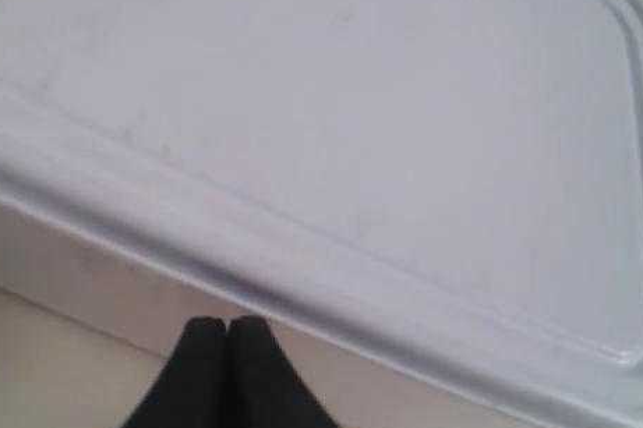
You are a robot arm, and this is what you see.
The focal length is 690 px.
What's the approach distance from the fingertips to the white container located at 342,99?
28mm along the approach axis.

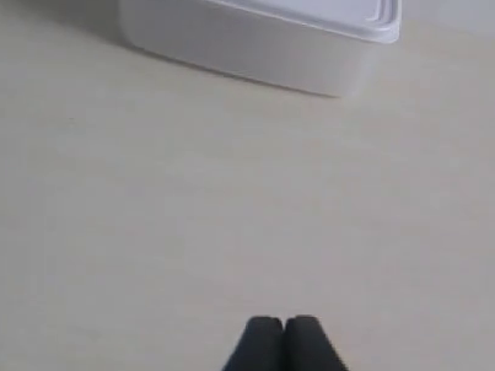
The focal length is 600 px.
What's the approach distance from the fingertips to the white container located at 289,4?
299mm along the approach axis.

